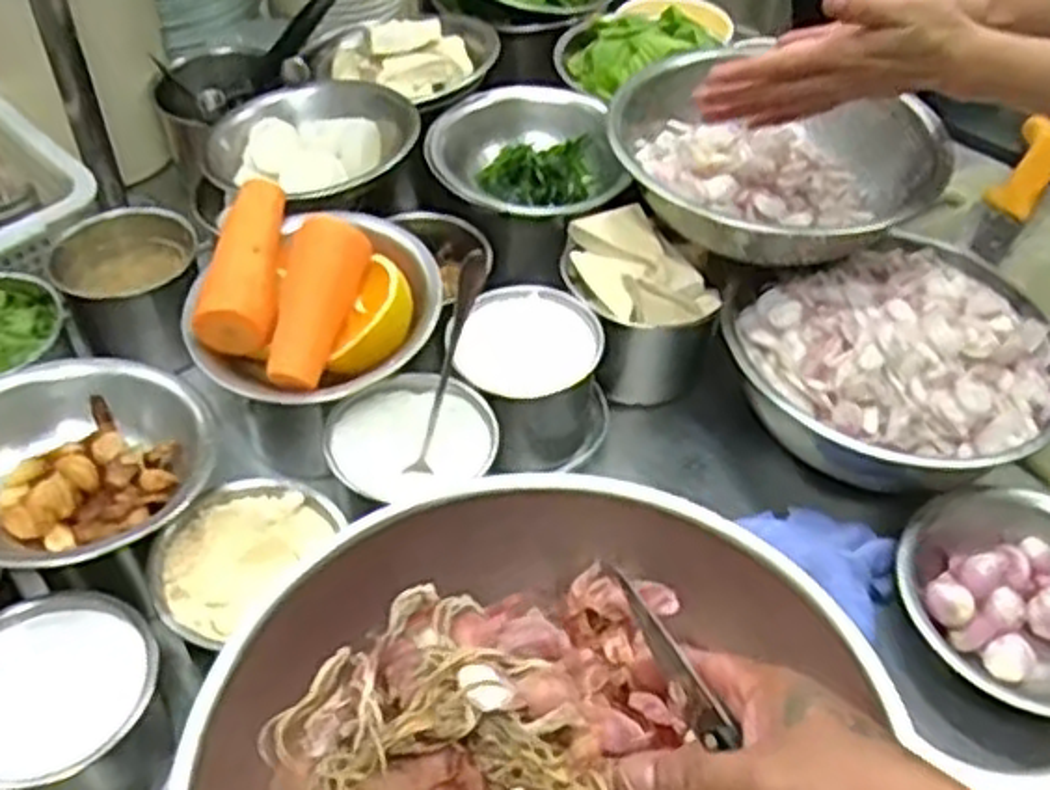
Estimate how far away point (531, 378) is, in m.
0.651
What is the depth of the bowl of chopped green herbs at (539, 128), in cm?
77.6
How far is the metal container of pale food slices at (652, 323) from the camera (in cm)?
73.2
